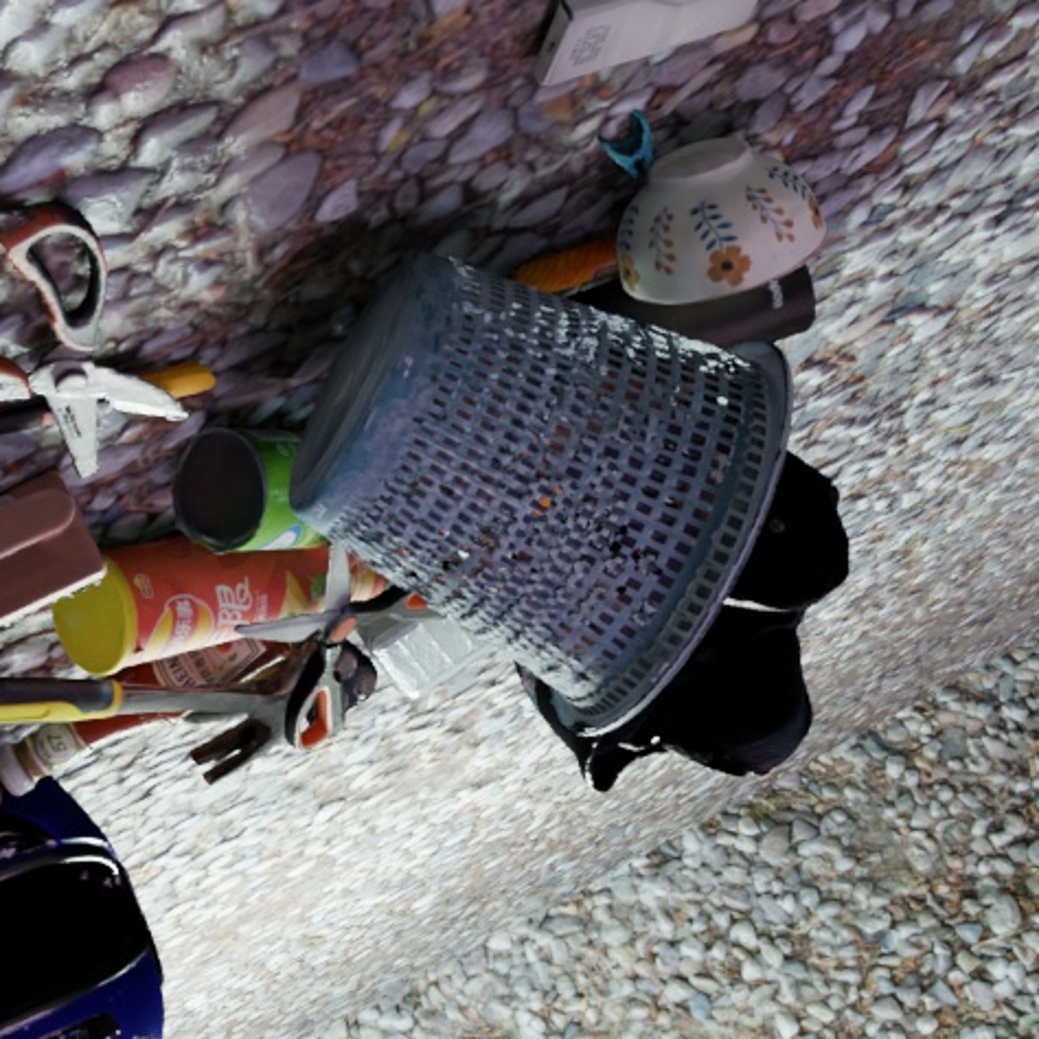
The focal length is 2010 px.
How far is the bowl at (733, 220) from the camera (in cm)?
109.0
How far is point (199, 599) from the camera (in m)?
1.163
